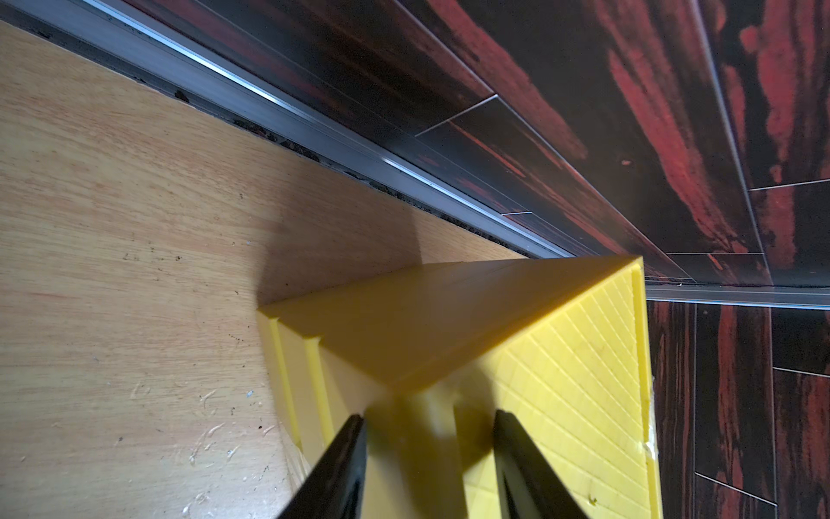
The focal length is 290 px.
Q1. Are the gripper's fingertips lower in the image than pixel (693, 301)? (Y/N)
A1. Y.

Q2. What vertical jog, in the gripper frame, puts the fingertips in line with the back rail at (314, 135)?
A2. Up by 6.3 centimeters.

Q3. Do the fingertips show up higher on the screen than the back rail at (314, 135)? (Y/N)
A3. N.

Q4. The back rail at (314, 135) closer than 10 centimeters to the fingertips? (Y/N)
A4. N.

